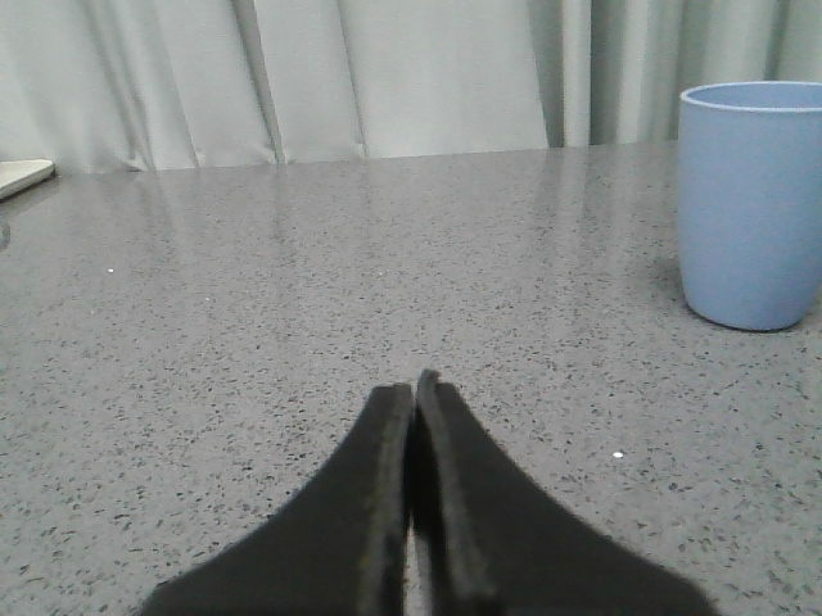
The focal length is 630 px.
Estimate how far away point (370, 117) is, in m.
0.67
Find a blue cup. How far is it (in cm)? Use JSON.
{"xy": [749, 218], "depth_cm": 27.3}
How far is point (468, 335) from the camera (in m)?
0.31
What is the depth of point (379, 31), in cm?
64.3
